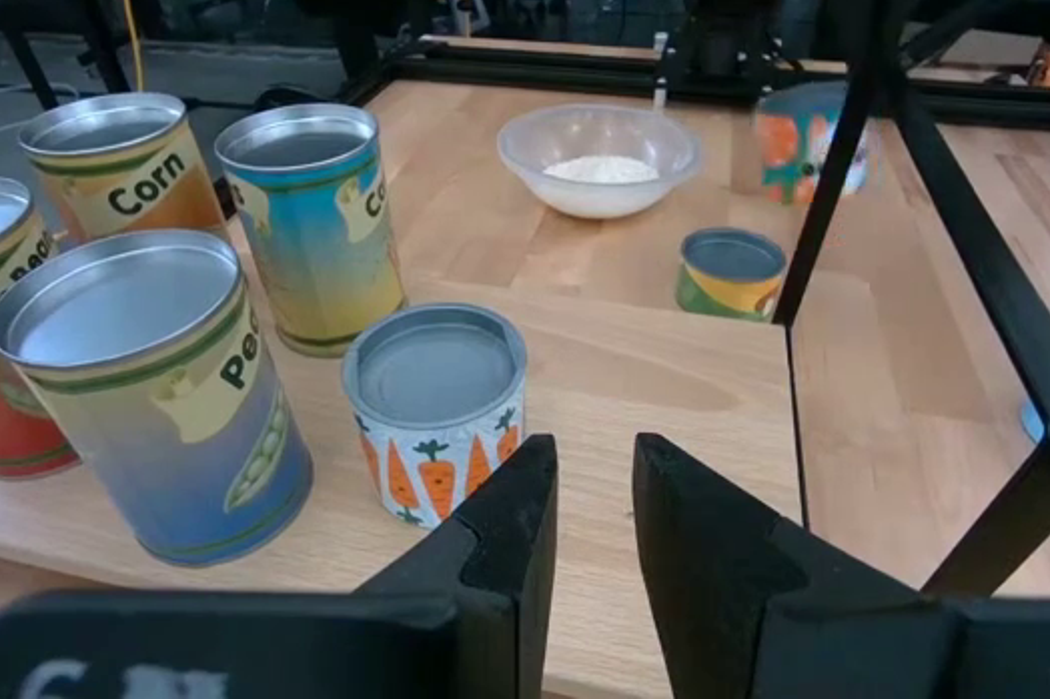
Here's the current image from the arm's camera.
The vertical direction in the picture that takes the blue-and-yellow can at pixel [299, 155] to the silver-topped can at pixel [127, 331] is down.
The blue-and-yellow can at pixel [299, 155] is placed, relative to the orange can at pixel [113, 151], to the right in this shot.
Carrying the silver-topped can at pixel [127, 331] to the carrot label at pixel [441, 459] means a horizontal move to the right in the frame.
